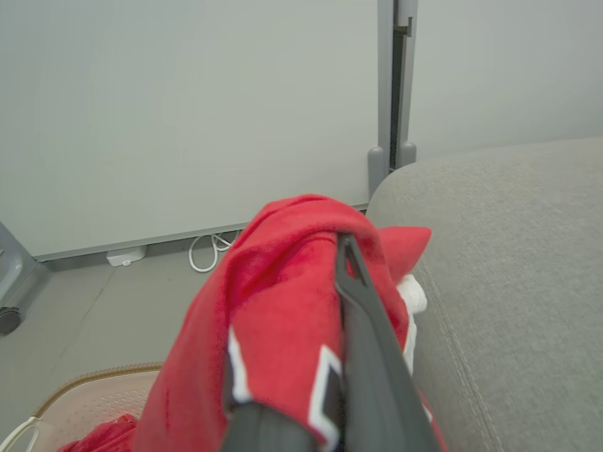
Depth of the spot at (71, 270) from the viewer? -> around 923mm
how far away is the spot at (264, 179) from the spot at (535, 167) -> around 562mm
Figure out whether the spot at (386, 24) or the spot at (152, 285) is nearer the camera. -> the spot at (386, 24)
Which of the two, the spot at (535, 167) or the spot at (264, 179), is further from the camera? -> the spot at (264, 179)
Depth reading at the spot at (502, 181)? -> around 342mm
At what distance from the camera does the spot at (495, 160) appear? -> around 390mm
